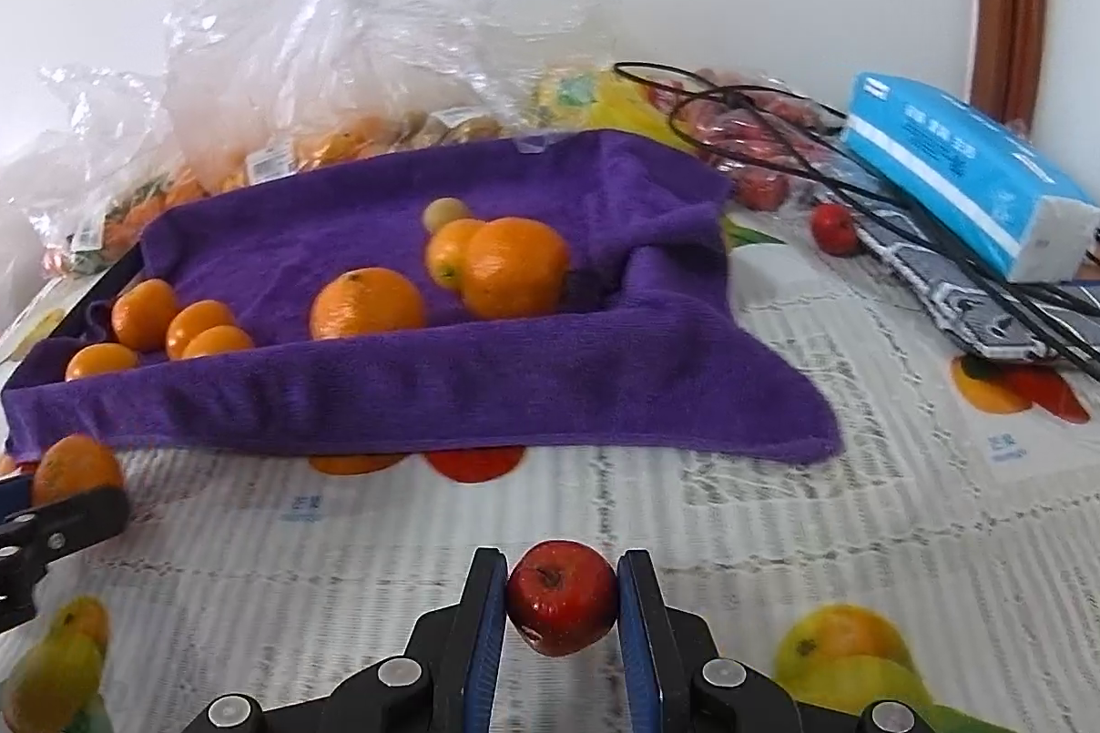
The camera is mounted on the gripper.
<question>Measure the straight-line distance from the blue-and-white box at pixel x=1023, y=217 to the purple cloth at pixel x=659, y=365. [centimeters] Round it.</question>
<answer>Straight line: 21 centimeters.</answer>
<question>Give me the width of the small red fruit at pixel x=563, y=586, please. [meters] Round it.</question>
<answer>Close to 0.02 meters.</answer>
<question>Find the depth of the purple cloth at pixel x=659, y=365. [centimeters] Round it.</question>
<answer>I'd estimate 16 centimeters.</answer>
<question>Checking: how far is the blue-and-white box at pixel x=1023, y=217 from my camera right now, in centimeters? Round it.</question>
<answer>18 centimeters from the camera.</answer>
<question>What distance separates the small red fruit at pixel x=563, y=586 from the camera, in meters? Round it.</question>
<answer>The depth is 0.11 meters.</answer>
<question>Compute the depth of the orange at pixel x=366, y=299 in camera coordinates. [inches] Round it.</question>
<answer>The camera is 7 inches from the orange at pixel x=366, y=299.</answer>
